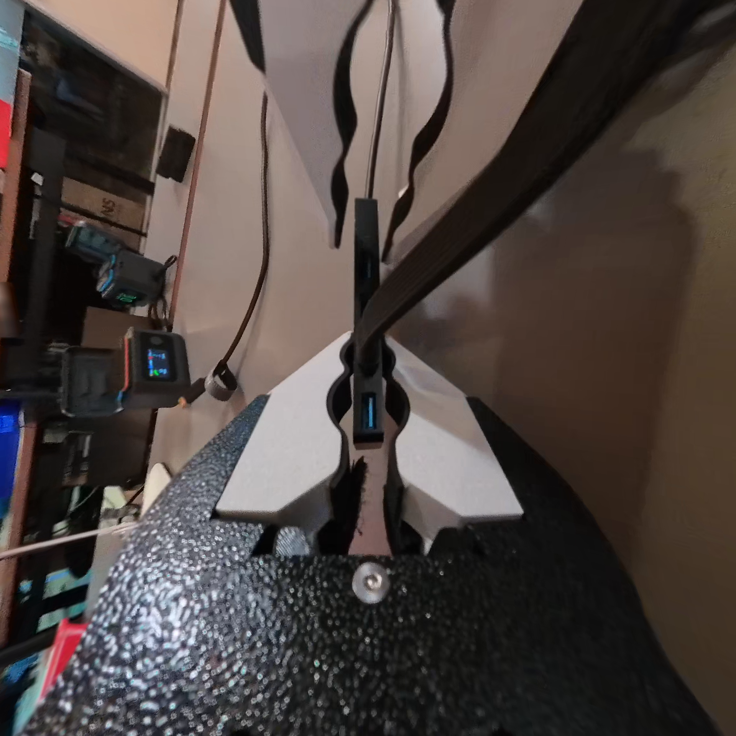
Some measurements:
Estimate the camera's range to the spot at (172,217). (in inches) 16.0 inches
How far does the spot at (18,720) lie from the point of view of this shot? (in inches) 55.3 inches
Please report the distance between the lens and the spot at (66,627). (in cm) 13.4 centimeters
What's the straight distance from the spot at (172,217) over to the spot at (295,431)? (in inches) 18.0 inches
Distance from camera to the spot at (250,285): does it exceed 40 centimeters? No
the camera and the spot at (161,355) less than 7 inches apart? No
